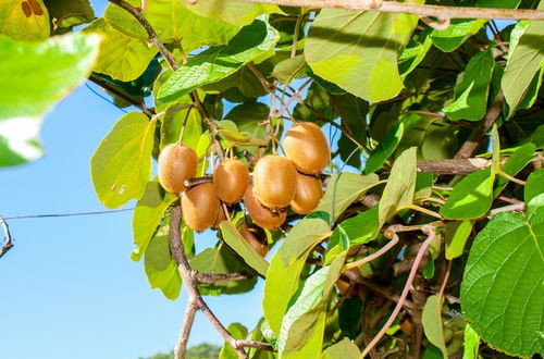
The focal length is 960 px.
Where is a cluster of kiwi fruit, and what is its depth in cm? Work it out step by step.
Position in the image: (256, 192)
Opposite edges: (167, 189), (328, 163)
Span in the image = √((328 − 167)² + (189 − 163)²) = 163 px
True span ≈ 18.2 cm
Distance = focal length × true span / span in the image = 960 × 18.2 / 163 = 107.2 cm
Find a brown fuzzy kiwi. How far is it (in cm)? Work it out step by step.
Position in the image: (307, 148)
Opposite edges: (295, 125), (320, 171)
Span in the image = √((320 − 295)² + (171 − 125)²) = 52 px
True span ≈ 5.8 cm
Distance = focal length × true span / span in the image = 960 × 5.8 / 52 = 107.1 cm
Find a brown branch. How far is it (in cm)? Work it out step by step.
Position in the image: (481, 128)
Opposite edges: (461, 158), (504, 96)
Span in the image = √((504 − 461)² + (158 − 96)²) = 75 px
True span ≈ 9.8 cm
Distance = focal length × true span / span in the image = 960 × 9.8 / 75 = 125.4 cm
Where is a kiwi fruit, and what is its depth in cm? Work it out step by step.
Position in the image: (274, 181)
Opposite edges: (272, 155), (275, 208)
Span in the image = √((275 − 272)² + (208 − 155)²) = 53 px
True span ≈ 5.7 cm
Distance = focal length × true span / span in the image = 960 × 5.7 / 53 = 103.2 cm
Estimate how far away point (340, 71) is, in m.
1.005
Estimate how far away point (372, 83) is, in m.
1.015
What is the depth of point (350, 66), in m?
1.005
